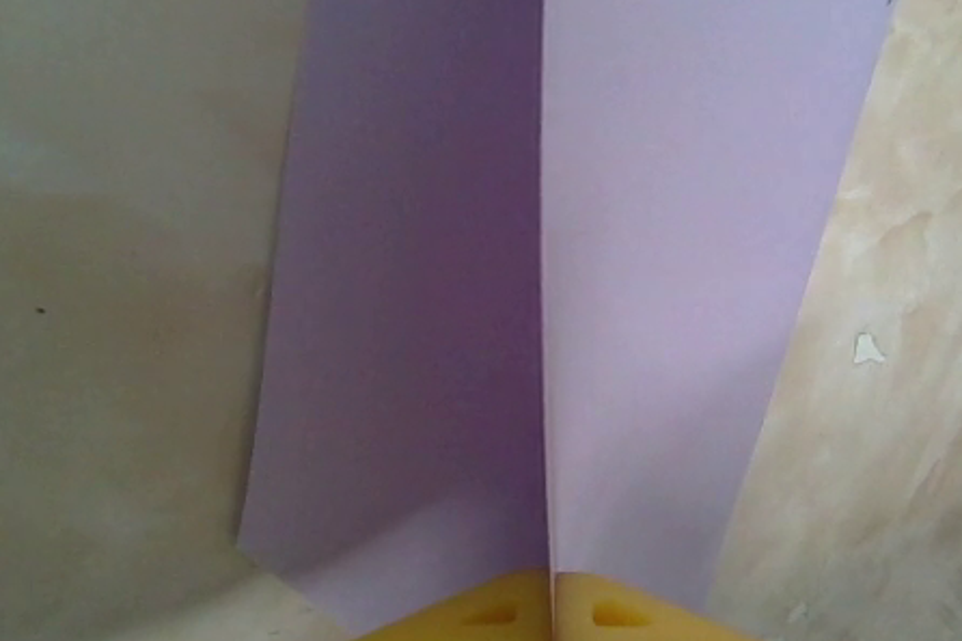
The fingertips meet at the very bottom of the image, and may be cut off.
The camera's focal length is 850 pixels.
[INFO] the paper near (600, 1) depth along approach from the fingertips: 3.5 cm
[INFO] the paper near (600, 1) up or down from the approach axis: up
